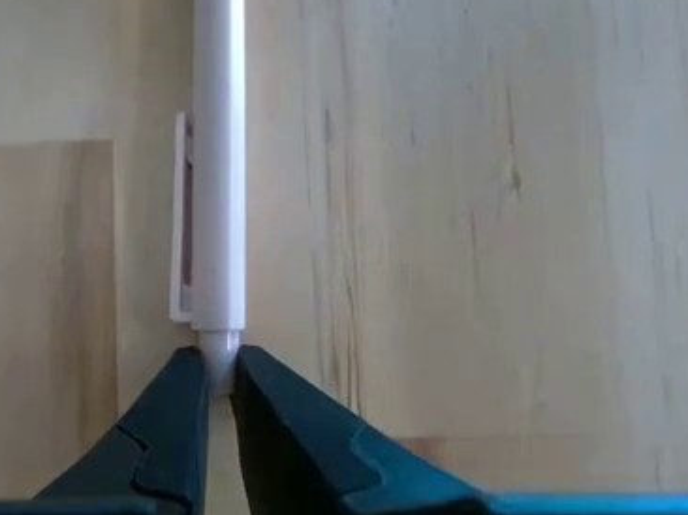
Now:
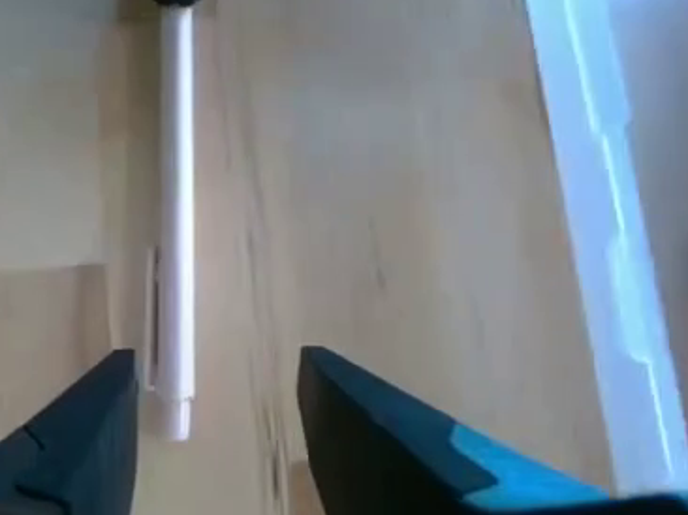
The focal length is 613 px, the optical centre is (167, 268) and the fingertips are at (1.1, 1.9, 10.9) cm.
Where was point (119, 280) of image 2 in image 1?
[130, 161]
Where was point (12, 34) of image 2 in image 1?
out of view
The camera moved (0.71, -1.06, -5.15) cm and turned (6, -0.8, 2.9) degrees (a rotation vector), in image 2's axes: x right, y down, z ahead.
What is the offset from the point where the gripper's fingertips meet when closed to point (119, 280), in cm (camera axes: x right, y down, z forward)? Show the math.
Same point in image 1: (130, 161)
Lens distortion: small
Without the rotation = (130, 161) rotated by (-6, 0.8, -2.9) degrees = (135, 228)
Disparity in y = 228 - 280 = -52 px
Pixels from centre = 228 - 268 = -40 px
Depth = (focal length * move down - pixels from centre * move ahead) / disparity = (613 * (-1.06) - (-40) * (-5.15)) / (-52) = (-649.78 - 206) / (-52) = -855.78 / (-52) = 16.5 cm
Right of the camera = (x - centre x) * depth / focal length = (119 - 167) * 16.5 / 613 = -1.3 cm
Down from the camera = (y - centre y) * depth / focal length = (280 - 268) * 16.5 / 613 = 0.3 cm
From the fingertips = (right, down, depth) - fingertips = (-1.3, 0.3, 16.5) - (1.1, 1.9, 10.9) = (-2.4, -1.6, 5.6) cm
Is that point where the fingertips would close? no
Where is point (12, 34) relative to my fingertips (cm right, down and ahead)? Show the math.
Same point in image 1: out of view, so can't triangulate
Depth ≈ 18.6 cm
Right of the camera = (x - centre x) * depth / focal length = (12 - 167) * 18.6 / 613 = -4.7 cm
Down from the camera = (y - centre y) * depth / focal length = (34 - 268) * 18.6 / 613 = -7.1 cm
From the fingertips = (right, down, depth) - fingertips = (-4.7, -7.1, 18.6) - (1.1, 1.9, 10.9) = (-5.8, -9.0, 7.7) cm
Is that point where the fingertips would close? no
